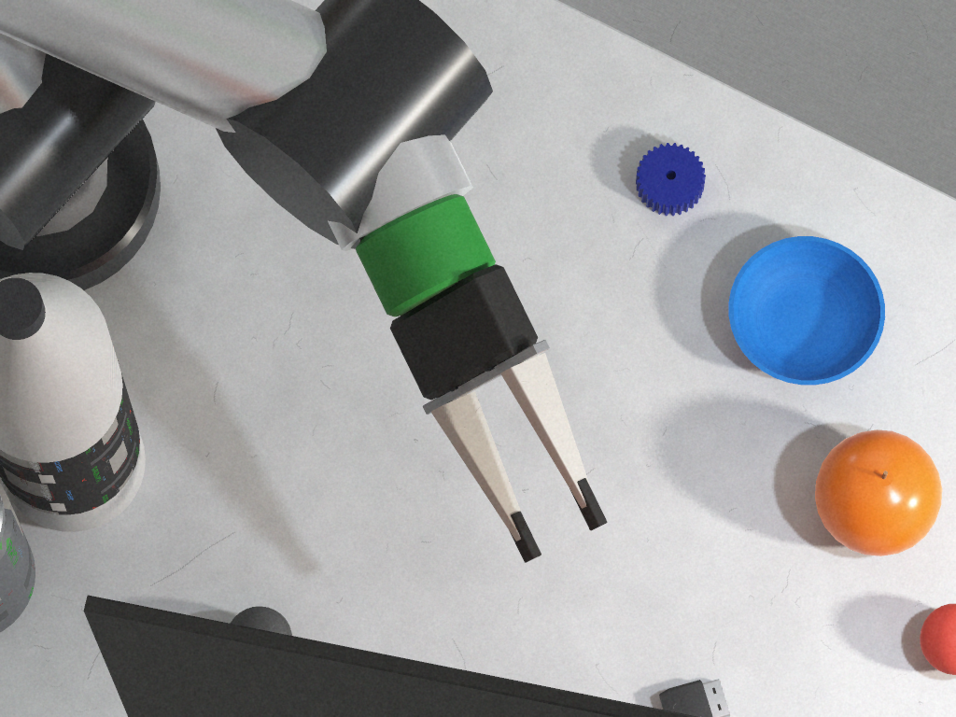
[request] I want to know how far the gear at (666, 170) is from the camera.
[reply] 2.44 m
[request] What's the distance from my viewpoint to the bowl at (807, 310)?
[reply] 2.43 m
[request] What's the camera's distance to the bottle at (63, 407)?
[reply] 2.17 m
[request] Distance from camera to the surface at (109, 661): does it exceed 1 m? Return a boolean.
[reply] true
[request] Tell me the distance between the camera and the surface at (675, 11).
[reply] 3.27 m
